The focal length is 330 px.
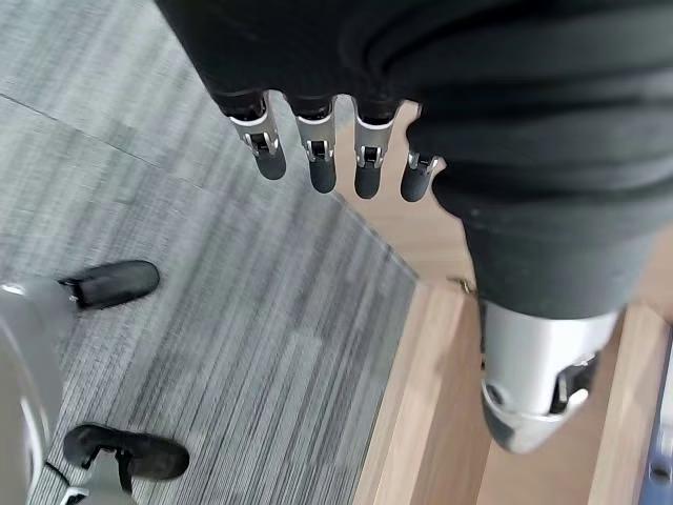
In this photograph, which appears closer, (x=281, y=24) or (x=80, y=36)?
(x=281, y=24)

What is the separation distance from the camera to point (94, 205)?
52.4cm

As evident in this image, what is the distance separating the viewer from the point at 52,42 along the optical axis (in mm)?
495

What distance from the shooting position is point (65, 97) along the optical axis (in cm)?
50.5

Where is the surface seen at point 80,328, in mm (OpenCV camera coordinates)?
(-408, 91, 517)

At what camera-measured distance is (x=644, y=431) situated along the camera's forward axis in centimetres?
41.7

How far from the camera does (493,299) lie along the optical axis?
0.074 metres

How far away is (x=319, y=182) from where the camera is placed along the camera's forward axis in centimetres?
18.5

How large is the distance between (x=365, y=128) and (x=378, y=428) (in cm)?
76.8

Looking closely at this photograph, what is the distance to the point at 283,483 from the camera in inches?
26.88

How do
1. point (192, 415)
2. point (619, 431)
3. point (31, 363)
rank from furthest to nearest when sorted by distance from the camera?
1. point (192, 415)
2. point (619, 431)
3. point (31, 363)

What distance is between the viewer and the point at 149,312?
1.844 ft

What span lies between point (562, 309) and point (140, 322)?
0.627 meters

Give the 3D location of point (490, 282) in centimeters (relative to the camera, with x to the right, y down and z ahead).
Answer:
(3.2, 0.3, 7.2)

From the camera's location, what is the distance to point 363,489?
0.754 meters

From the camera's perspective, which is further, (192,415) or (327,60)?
(192,415)

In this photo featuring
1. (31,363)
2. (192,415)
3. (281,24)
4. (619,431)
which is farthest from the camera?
(192,415)

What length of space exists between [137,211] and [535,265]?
2.057ft

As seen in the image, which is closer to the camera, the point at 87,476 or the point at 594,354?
the point at 594,354

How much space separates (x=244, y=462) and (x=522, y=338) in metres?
0.710

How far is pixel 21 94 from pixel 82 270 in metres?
0.268

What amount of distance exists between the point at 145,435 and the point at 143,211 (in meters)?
0.375

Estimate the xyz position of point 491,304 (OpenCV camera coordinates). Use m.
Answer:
(0.034, 0.008, 0.075)
